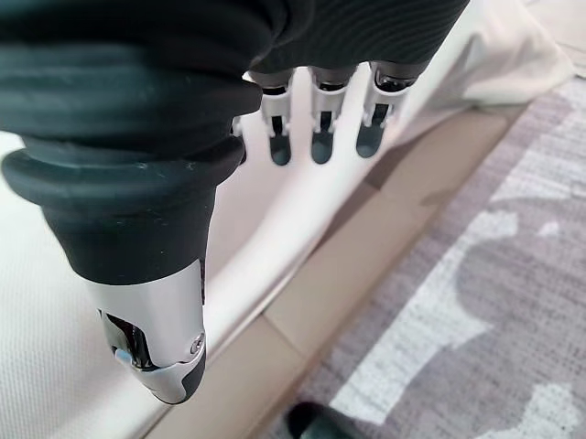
### Please tell me the depth of the spot at pixel (374, 187) as seen from the camera. Answer in meters.
0.335 m, roughly.

### Let me know the depth of the spot at pixel (423, 49). Answer in meters.
0.097 m.

### Give me the range from the camera to the spot at pixel (563, 209). Answer in meters.
Maybe 0.486 m.

### Distance from the spot at pixel (563, 209) to the spot at pixel (560, 150) in meters?
Just about 0.127 m.

